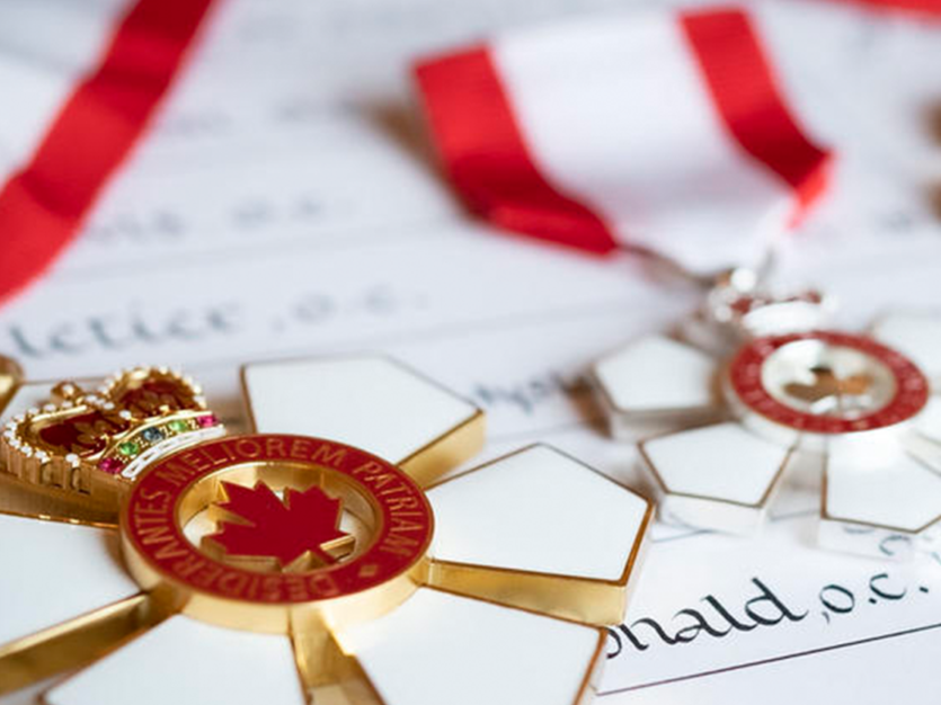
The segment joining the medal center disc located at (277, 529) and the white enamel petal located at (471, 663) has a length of 2 centimeters.
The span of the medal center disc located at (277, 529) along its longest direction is 2 centimeters.
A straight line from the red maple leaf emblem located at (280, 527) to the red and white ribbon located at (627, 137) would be 8 centimeters long.
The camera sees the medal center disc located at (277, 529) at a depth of 18 centimeters.
